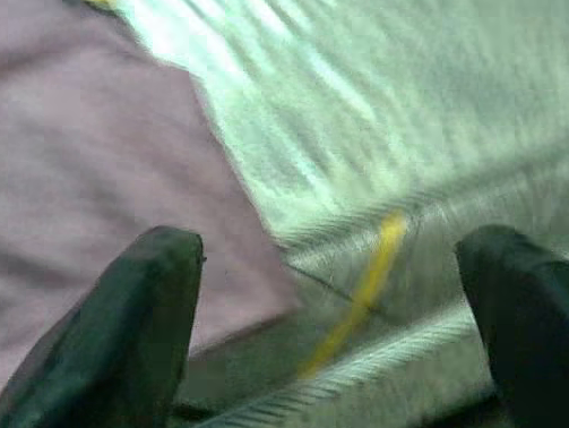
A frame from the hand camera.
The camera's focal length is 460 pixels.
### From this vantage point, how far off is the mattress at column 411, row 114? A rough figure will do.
11 inches

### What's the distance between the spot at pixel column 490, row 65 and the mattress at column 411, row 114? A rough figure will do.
4 inches

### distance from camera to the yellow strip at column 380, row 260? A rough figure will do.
8 inches

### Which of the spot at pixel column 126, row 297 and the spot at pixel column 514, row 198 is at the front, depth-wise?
the spot at pixel column 126, row 297

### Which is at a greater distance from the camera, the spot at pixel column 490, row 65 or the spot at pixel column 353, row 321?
the spot at pixel column 490, row 65

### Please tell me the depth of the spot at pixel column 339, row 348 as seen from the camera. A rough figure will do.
8 inches

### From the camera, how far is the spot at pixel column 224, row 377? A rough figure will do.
8 inches

